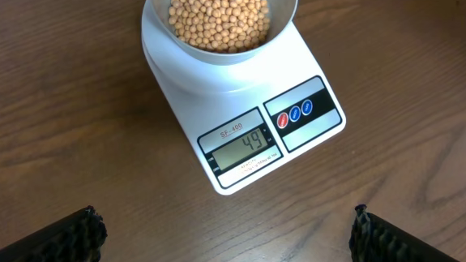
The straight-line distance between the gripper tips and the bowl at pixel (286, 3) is 7.8 in.
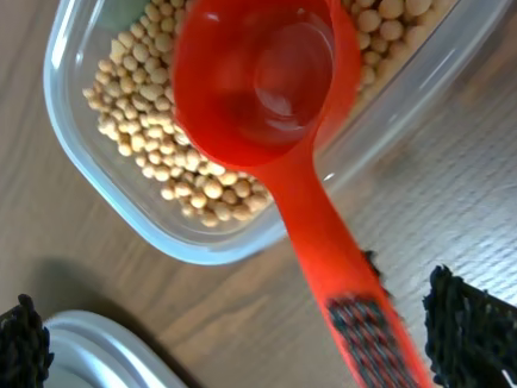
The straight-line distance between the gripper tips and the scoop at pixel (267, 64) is 3.7 in.
